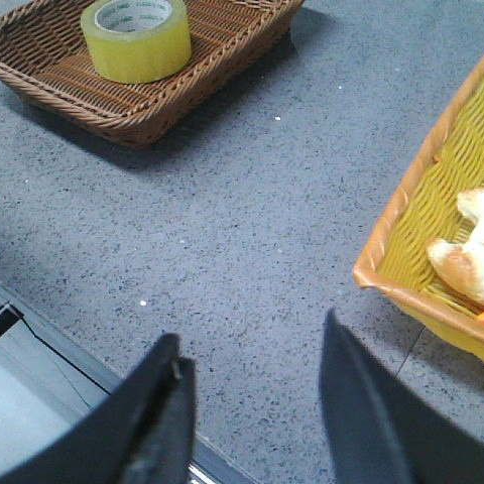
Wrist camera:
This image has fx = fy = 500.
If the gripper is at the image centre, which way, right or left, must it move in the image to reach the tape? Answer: left
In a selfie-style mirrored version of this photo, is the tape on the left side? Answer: no
